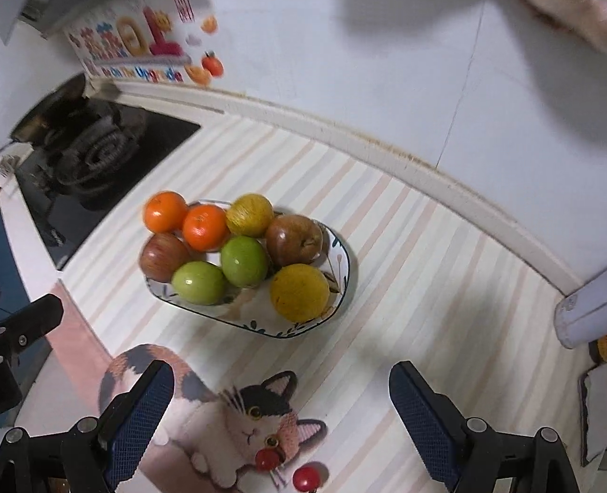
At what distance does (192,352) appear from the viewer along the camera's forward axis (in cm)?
32.3

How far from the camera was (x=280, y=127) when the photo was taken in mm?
518

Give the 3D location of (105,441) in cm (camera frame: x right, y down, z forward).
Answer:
(-5.6, 5.4, 5.4)

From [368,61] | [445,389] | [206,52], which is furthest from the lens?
[206,52]

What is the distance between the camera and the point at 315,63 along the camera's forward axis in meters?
0.369

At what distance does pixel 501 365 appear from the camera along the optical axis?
29.2cm

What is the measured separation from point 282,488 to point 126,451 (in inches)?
10.65

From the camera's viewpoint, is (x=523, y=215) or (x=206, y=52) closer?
(x=523, y=215)

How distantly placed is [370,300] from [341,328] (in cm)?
5.1

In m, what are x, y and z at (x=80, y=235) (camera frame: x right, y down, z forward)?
(-0.410, -0.036, 0.428)

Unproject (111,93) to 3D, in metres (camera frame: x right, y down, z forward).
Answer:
(-0.638, -0.561, 0.748)

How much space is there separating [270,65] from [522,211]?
0.442 m

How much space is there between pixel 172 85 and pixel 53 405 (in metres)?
1.570

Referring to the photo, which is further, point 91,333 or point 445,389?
point 91,333

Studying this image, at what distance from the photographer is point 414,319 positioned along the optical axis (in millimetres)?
332

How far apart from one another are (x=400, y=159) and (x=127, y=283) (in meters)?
0.448

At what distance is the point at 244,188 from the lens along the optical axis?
1.469 ft

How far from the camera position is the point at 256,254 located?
32.7 centimetres

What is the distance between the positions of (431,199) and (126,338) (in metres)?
0.493

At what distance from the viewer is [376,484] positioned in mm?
235

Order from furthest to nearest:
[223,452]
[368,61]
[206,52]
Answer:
[206,52], [368,61], [223,452]

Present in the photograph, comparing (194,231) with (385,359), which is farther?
(194,231)

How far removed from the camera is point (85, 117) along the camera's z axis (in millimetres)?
653
